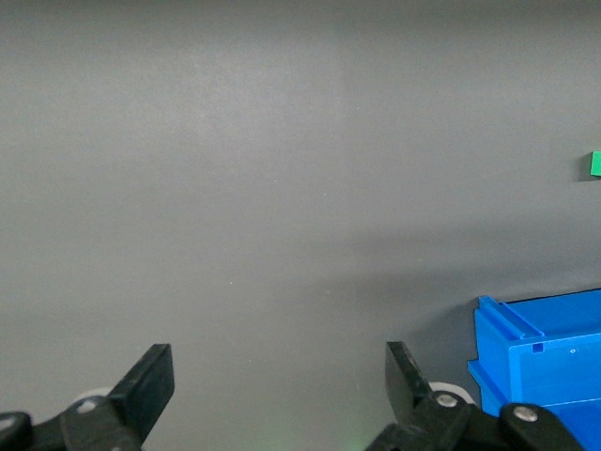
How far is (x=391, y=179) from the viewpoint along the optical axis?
55.8 centimetres

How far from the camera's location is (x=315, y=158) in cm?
55.5

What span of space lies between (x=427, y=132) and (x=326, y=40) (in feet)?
0.651

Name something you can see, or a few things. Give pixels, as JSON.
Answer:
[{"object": "green cube", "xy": [595, 163]}]

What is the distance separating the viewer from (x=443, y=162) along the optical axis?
55.0 cm

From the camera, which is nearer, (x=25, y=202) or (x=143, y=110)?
(x=143, y=110)

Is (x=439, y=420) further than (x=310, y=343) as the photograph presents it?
No

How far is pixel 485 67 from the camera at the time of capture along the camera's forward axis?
52.0 centimetres

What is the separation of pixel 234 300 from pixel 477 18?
22.00 inches

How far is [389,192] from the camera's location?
1.844 ft

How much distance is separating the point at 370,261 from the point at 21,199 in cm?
57.2

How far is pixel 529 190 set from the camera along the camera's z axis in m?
0.555

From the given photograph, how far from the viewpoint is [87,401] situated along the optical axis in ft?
0.357

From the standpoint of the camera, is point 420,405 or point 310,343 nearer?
point 420,405

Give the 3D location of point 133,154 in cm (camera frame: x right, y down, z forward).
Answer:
(-26.3, -11.6, 56.1)

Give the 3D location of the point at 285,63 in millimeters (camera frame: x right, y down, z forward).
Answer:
(-27, -241, 527)

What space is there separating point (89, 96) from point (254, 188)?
28.3 cm

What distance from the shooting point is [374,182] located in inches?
22.05
